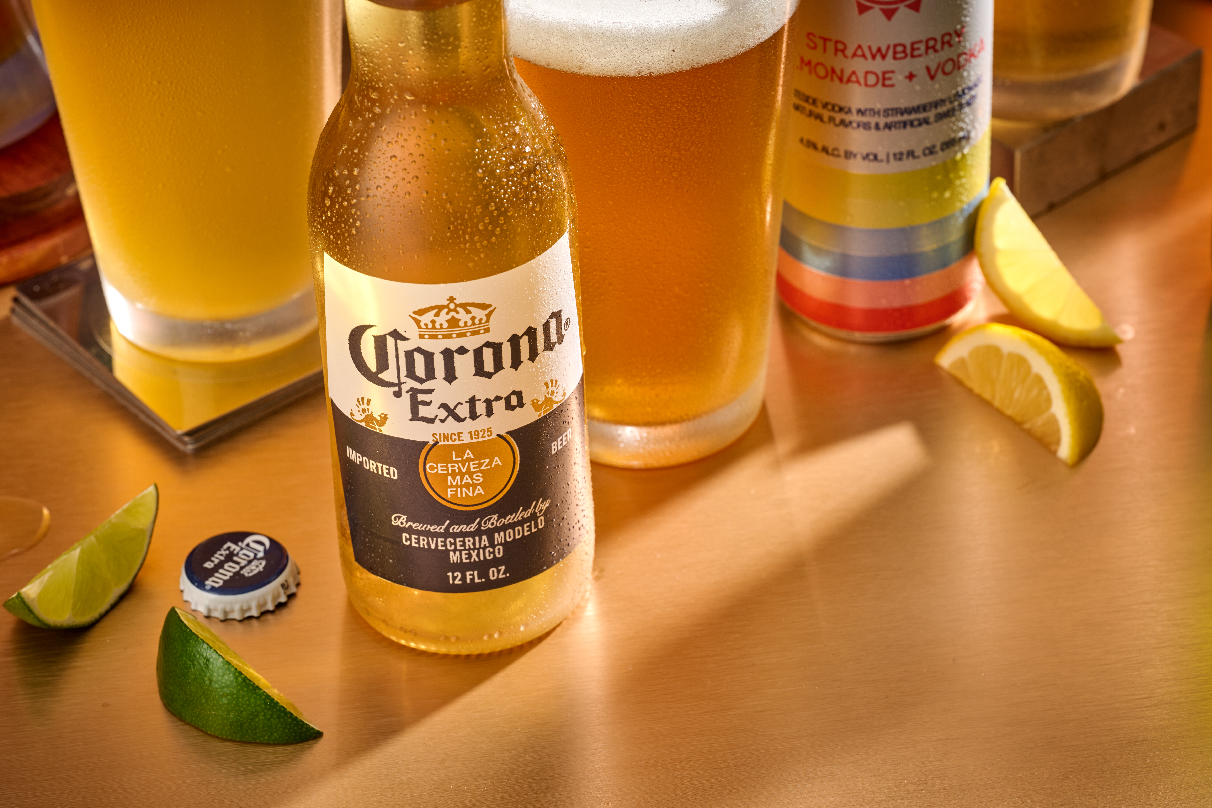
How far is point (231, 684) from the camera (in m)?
0.81
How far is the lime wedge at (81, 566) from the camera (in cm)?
85.0
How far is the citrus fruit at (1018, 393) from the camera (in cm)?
89.6
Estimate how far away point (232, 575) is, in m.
0.85
